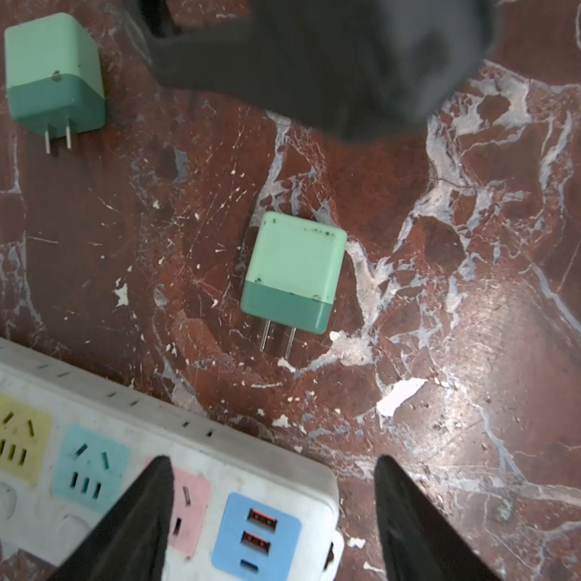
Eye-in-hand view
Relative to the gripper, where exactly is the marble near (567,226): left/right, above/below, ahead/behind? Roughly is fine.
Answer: The fingertips need to go 0.14 m right, 0.04 m up and 0.09 m forward.
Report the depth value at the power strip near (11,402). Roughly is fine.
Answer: Its depth is about 0.16 m.
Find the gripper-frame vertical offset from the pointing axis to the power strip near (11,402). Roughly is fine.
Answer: The gripper's vertical error to the power strip near (11,402), expressed in its own frame, is 0.03 m down.
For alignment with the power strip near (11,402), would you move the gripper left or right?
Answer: My answer: left.
